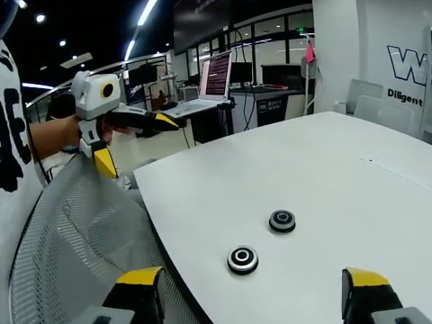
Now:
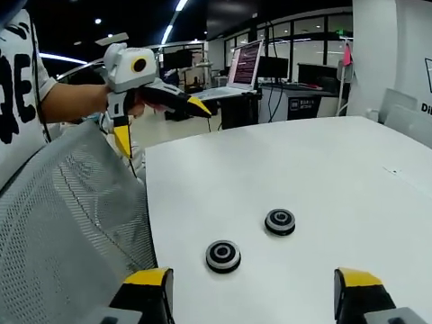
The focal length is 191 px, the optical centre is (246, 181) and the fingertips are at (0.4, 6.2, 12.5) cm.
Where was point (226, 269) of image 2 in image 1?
[247, 270]
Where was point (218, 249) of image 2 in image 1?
[238, 254]
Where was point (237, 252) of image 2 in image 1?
[254, 255]
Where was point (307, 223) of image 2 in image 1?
[304, 219]
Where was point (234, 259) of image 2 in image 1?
[253, 261]
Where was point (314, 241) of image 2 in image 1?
[314, 234]
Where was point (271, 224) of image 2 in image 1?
[275, 224]
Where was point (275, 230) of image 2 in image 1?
[279, 229]
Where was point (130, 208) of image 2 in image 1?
[127, 229]
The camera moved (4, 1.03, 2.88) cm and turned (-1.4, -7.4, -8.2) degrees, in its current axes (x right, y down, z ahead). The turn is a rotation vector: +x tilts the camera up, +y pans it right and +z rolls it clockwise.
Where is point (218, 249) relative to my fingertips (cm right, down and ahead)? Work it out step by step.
Match in image 1: (238, 254)
Lens distortion: small
Corrected for the turn = (238, 254) rotated by (1.4, 7.4, 8.2) degrees = (253, 249)
Shift in x = 253 − 218 = 35 px
Pixels from centre = 253 − 246 = 7 px
Depth = (focal length × move right − pixels from centre × move ahead) / shift = (191 × 4 − 7 × 2.88) / 35 = (764 − 20.16) / 35 = 743.84 / 35 = 21.3 cm
Right of the camera ≈ -3.3 cm
Down from the camera ≈ 8.0 cm
From the fingertips = (right, down, depth) − fingertips = (-3.3, 8.0, 21.3) − (0.4, 6.2, 12.5) = (-3.7, 1.8, 8.8) cm
Between the fingers? no
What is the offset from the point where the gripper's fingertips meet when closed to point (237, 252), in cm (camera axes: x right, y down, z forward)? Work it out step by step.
Match in image 1: (254, 255)
Lens distortion: small
Corrected for the turn = (254, 255) rotated by (1.4, 7.4, 8.2) degrees = (268, 253)
Shift in x = 268 − 237 = 31 px
Pixels from centre = 268 − 246 = 22 px
Depth = (focal length × move right − pixels from centre × move ahead) / shift = (191 × 4 − 22 × 2.88) / 31 = (764 − 63.36) / 31 = 700.64 / 31 = 22.6 cm
Right of the camera ≈ -1.1 cm
Down from the camera ≈ 8.8 cm
From the fingertips = (right, down, depth) − fingertips = (-1.1, 8.8, 22.6) − (0.4, 6.2, 12.5) = (-1.5, 2.6, 10.1) cm
Between the fingers? no
